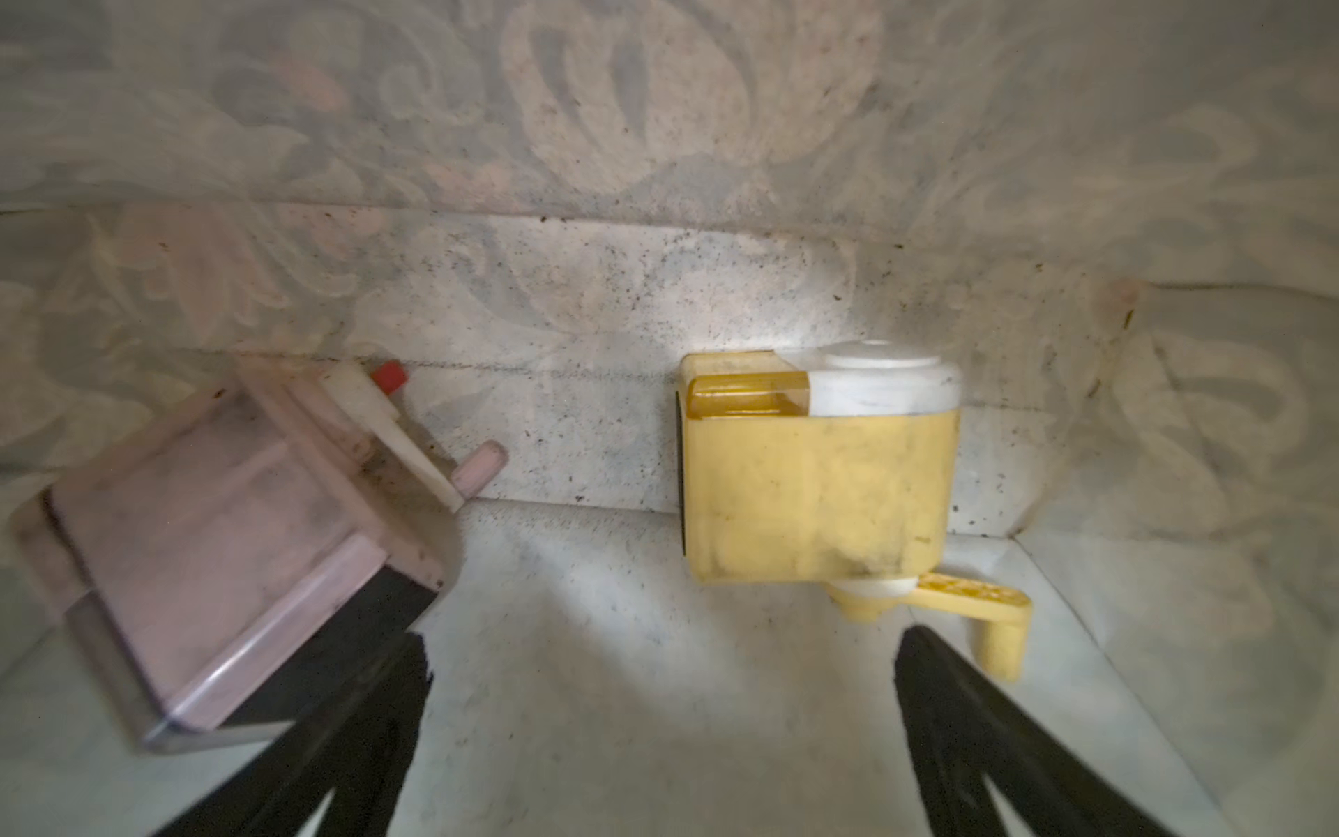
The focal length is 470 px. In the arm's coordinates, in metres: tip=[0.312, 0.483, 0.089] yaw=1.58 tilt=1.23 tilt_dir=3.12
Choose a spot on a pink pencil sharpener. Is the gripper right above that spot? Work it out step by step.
Pink pencil sharpener: at (217, 536)
Spot straight below the gripper: (637, 739)
Gap right in the picture: about -0.108 m
Gap up in the picture: about 0.027 m
Picture right, in the arm's axes = (cos(yaw), sin(yaw)) = (cos(1.58), sin(1.58)) = (-0.009, 1.000)
Picture up, in the arm's axes = (-sin(yaw), cos(yaw)) = (-1.000, -0.009)
Move = gap right * picture right + gap up * picture up = -0.108 * (-0.009, 1.000) + 0.027 * (-1.000, -0.009) = (-0.026, -0.108) m
New position = tip + move = (0.312, 0.483) + (-0.026, -0.108) = (0.286, 0.375) m
Distance to move = sqrt((-0.026)^2 + (-0.108)^2) = 0.111 m
Lined up (within 0.02 m)? 0.111 >= 0.02, so no
